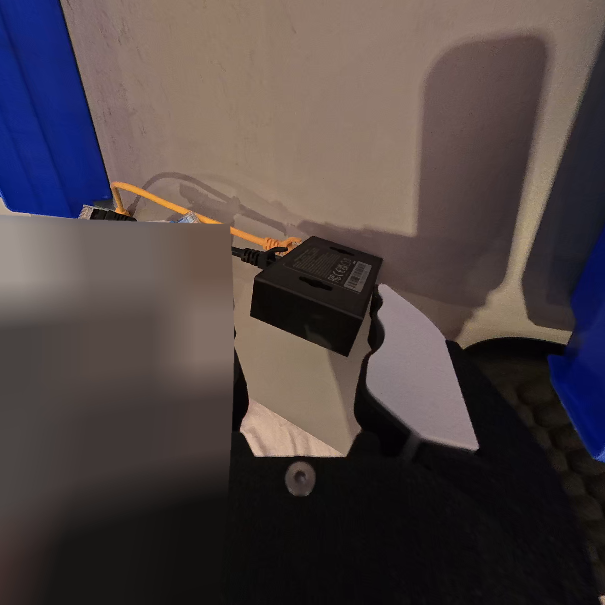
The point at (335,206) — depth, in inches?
I'd say 7.0 inches.
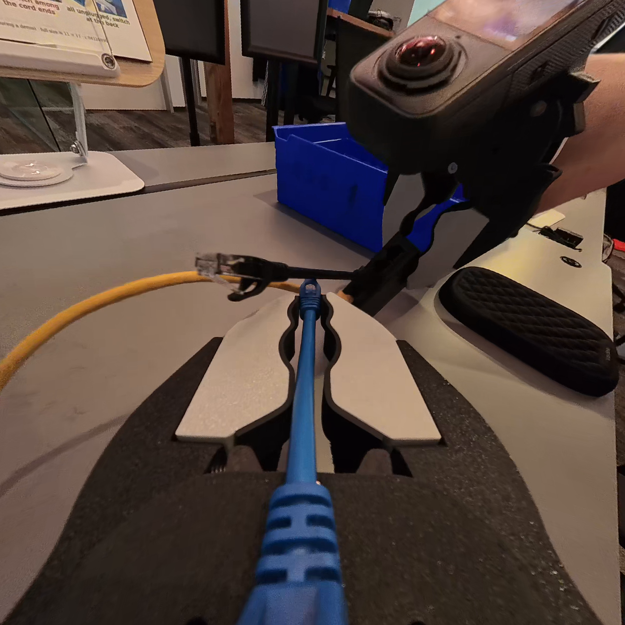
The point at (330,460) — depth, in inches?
I'd say 6.8 inches.
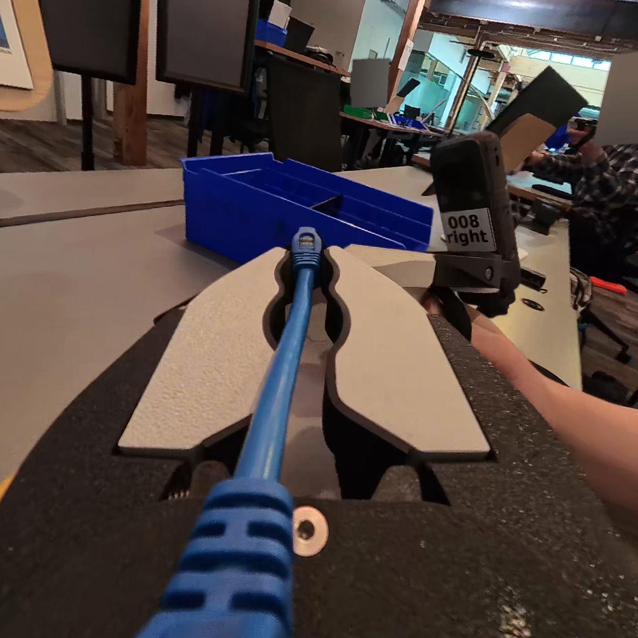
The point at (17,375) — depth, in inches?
I'd say 9.6 inches.
